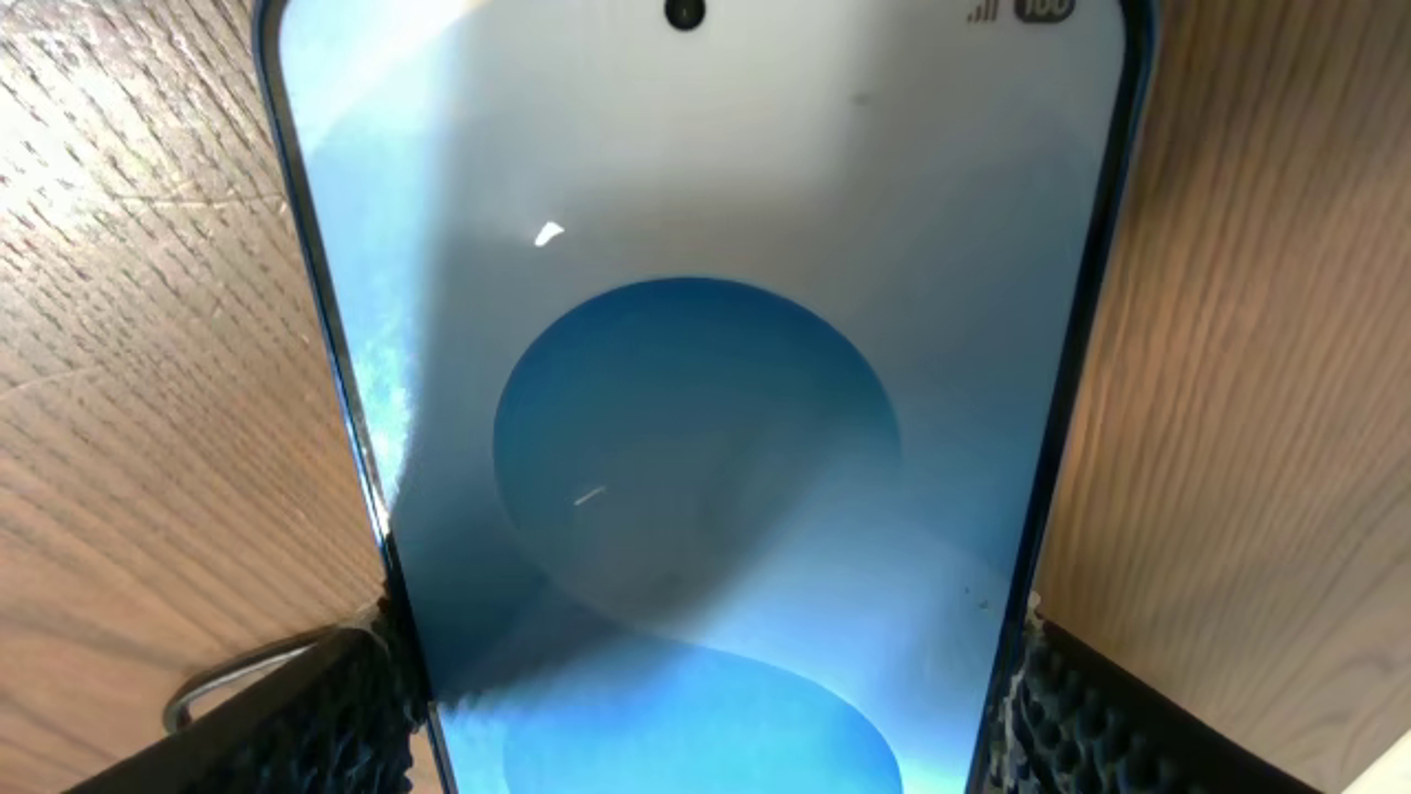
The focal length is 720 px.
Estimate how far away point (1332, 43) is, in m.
0.137
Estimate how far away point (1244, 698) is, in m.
0.389
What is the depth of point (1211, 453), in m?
0.223
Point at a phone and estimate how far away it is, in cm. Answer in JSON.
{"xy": [708, 228], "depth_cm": 6.5}
